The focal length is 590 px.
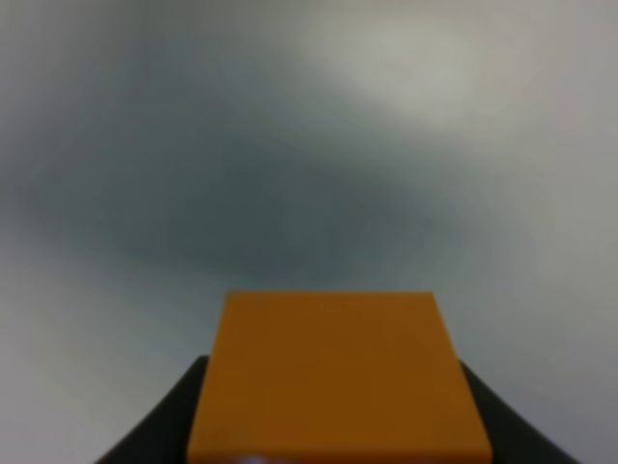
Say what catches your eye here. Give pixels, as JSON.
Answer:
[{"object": "orange cube", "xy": [333, 378]}]

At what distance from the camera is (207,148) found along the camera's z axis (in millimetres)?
178

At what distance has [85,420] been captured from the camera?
215 mm

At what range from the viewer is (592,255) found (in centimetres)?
18.5

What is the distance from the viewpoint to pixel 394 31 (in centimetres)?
16.3

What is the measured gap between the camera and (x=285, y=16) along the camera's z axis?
6.46 inches

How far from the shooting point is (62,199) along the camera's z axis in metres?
0.18

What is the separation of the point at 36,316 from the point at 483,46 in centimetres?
16.6

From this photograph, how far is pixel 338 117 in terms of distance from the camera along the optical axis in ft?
0.57

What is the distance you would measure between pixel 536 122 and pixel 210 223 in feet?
0.34

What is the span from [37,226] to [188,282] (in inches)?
1.99

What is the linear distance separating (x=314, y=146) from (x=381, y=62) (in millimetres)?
31

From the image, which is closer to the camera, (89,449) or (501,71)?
(501,71)

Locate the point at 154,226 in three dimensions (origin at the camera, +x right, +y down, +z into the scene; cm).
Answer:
(-4.9, -0.1, 18.7)

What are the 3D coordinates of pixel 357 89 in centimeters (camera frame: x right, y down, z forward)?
(1.4, -4.0, 16.9)

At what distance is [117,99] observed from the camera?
0.17 meters

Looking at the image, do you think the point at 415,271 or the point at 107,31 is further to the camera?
the point at 415,271

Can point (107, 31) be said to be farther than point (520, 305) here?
No
